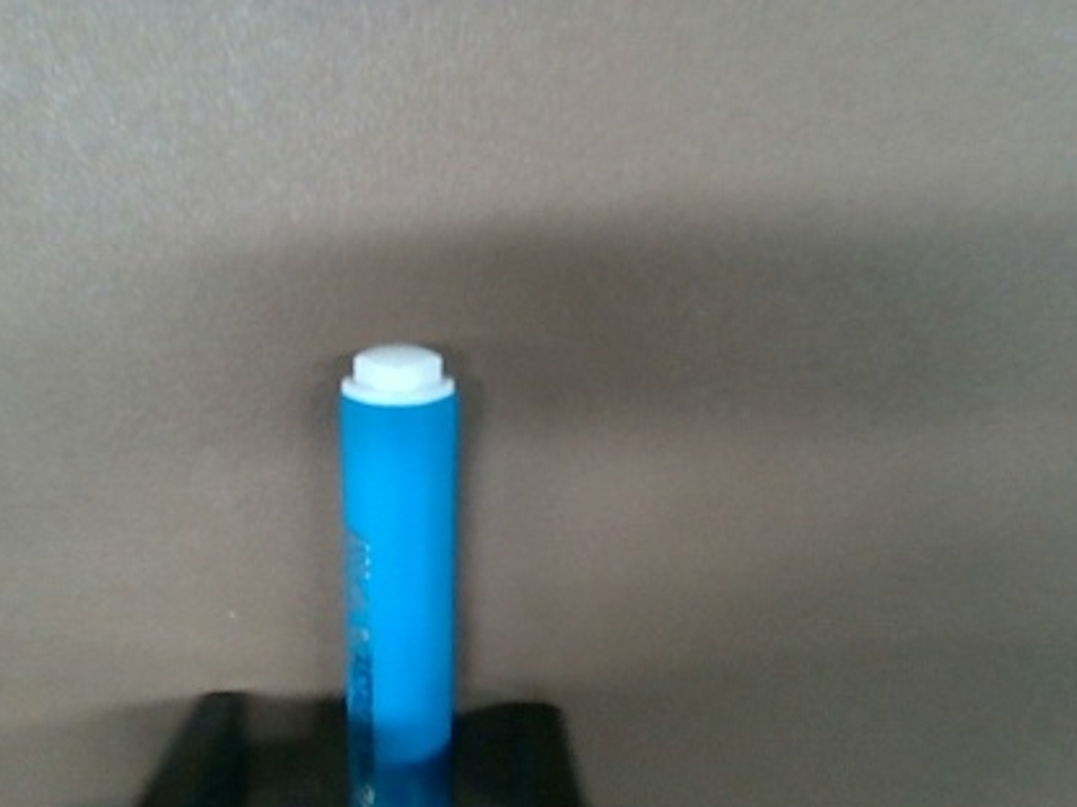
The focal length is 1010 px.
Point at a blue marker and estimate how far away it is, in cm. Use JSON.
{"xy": [398, 408], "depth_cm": 13.3}
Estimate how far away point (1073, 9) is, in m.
0.133
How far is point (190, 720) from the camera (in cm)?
15.0
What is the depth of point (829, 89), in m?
0.136
